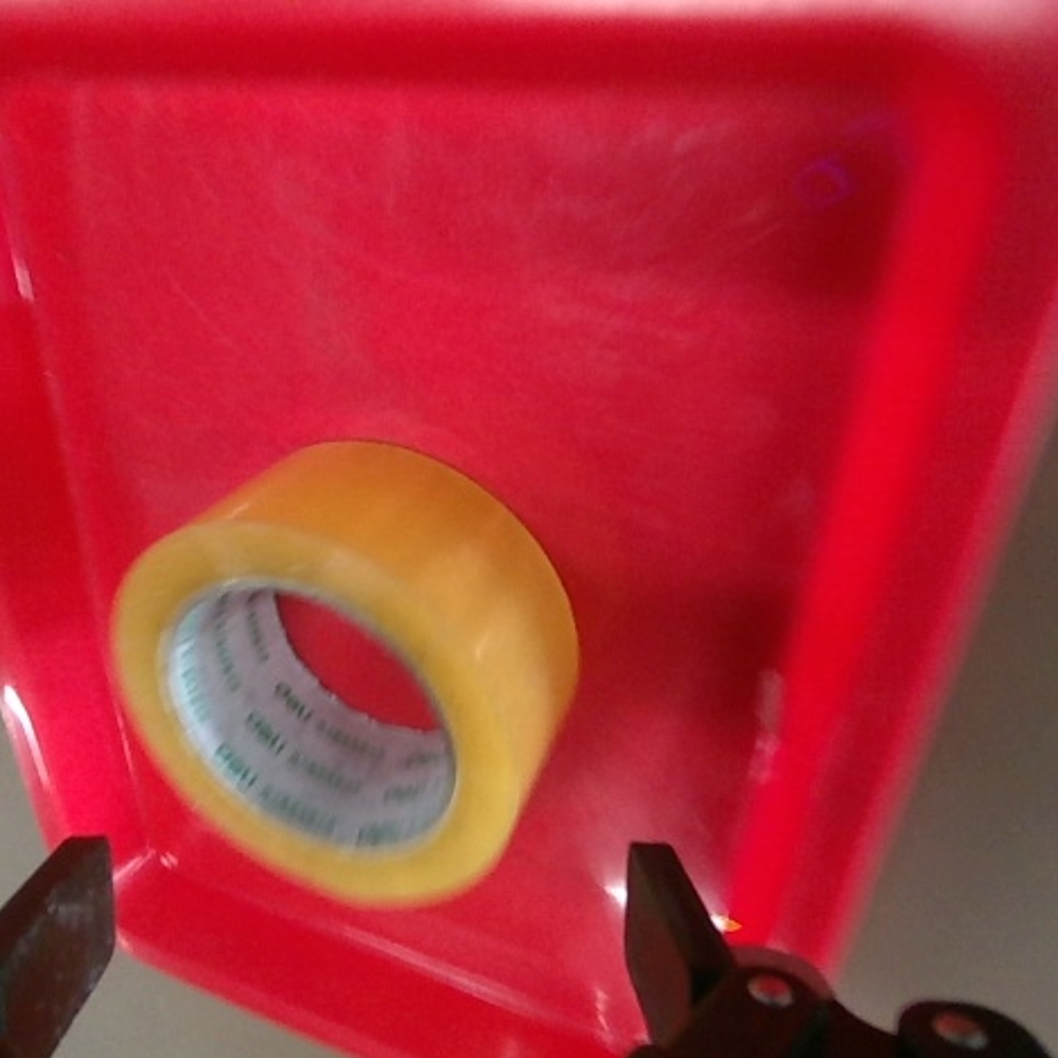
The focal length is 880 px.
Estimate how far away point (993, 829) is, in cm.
20.6
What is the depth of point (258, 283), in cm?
21.8
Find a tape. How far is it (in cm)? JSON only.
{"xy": [377, 813], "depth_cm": 23.8}
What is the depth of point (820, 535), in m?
0.19
